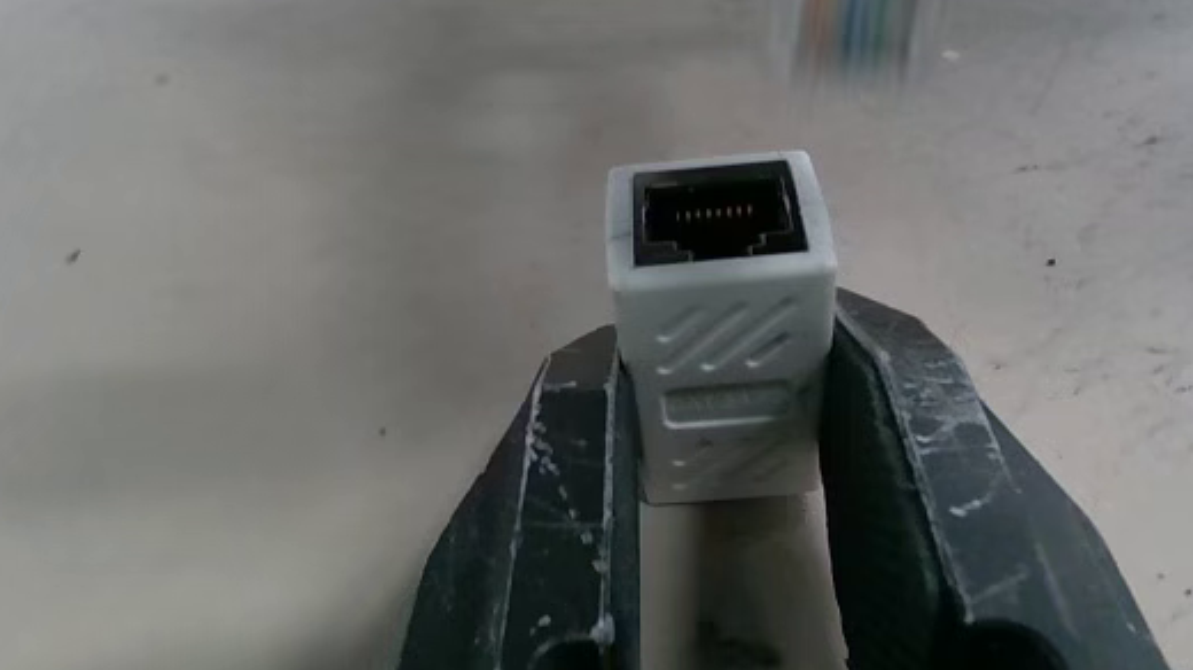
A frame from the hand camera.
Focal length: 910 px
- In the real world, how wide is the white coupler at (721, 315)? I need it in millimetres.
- 19 millimetres
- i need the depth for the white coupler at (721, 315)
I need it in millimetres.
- 80 millimetres
